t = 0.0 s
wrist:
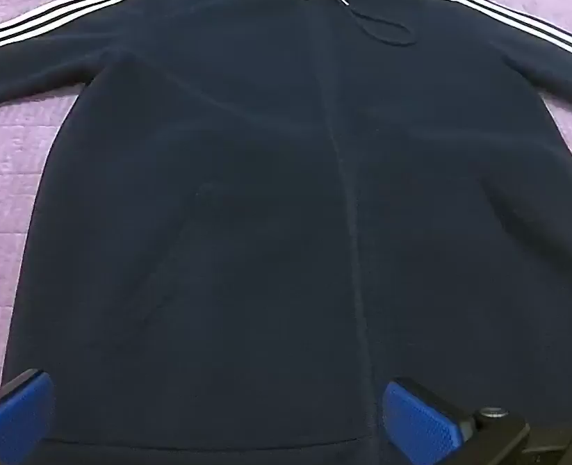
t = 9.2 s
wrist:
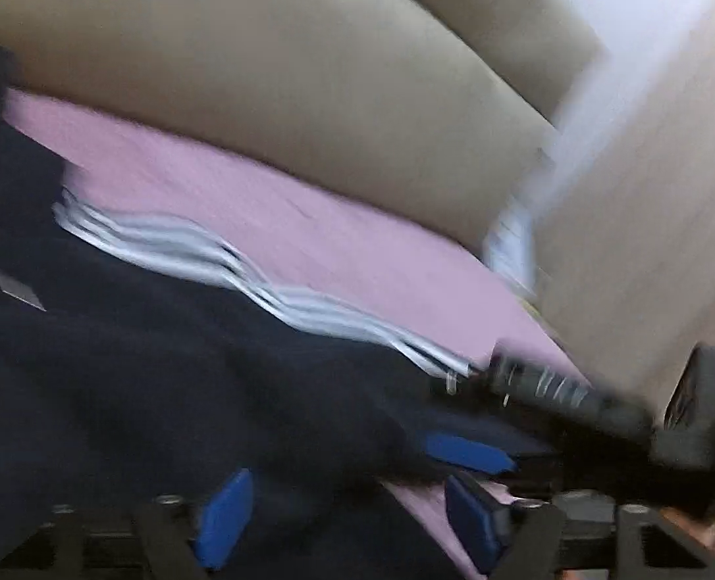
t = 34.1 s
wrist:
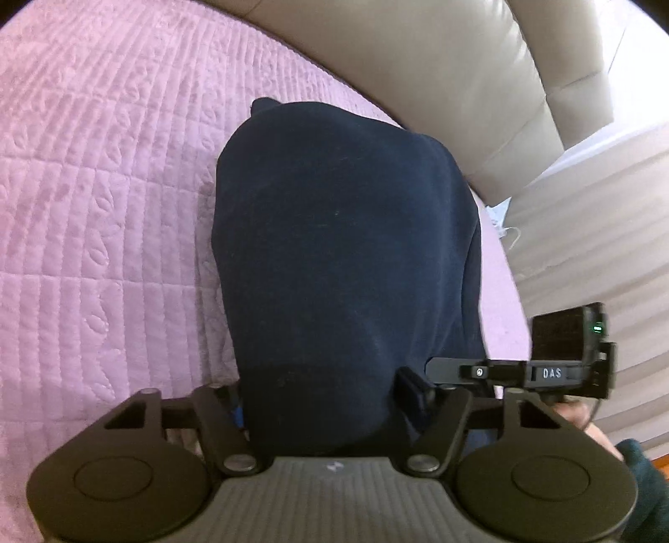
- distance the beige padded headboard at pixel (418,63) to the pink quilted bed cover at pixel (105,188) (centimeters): 47.3
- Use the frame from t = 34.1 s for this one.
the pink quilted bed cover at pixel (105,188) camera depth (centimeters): 13.4
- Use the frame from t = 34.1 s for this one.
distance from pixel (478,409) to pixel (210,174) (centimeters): 20.3
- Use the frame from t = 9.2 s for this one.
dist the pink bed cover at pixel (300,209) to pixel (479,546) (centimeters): 55.7
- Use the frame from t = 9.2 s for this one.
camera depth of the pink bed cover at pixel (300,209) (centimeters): 61.6
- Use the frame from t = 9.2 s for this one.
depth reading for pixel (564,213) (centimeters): 142.2
